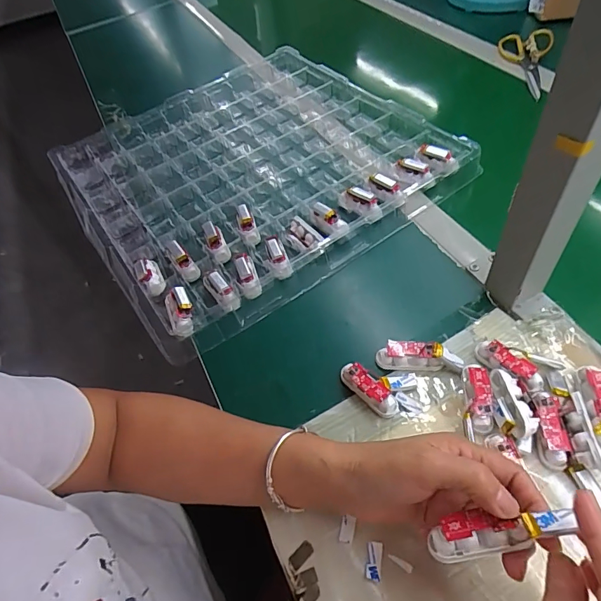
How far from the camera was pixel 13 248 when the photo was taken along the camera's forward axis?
5.844ft

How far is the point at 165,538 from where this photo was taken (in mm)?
417

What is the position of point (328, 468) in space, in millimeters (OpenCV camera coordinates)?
(19, 118, 297)

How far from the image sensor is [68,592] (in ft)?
0.792

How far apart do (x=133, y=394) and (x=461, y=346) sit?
1.016ft

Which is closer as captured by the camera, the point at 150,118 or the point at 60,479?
the point at 60,479

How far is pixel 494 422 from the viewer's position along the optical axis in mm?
354

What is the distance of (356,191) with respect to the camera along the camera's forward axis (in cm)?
53.5

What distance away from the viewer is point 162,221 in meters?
0.582

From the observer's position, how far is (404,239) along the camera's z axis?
0.509 m

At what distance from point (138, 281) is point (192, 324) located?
9.1cm

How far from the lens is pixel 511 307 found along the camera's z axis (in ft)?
1.406

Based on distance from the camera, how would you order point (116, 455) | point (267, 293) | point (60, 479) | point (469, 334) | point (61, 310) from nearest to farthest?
point (60, 479)
point (116, 455)
point (469, 334)
point (267, 293)
point (61, 310)

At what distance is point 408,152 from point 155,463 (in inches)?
19.17

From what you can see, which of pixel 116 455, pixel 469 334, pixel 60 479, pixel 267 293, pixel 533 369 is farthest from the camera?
pixel 267 293

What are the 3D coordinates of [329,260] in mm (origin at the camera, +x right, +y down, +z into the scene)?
(34, -46, 494)

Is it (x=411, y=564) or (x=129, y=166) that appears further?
(x=129, y=166)

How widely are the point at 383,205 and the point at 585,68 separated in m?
0.265

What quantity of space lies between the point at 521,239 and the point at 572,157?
103 millimetres

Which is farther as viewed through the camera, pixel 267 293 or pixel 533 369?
pixel 267 293

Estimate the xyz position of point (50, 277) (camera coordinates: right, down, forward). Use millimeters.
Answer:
(-1021, -92, 1725)

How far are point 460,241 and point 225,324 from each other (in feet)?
1.041

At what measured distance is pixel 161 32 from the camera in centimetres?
121.9
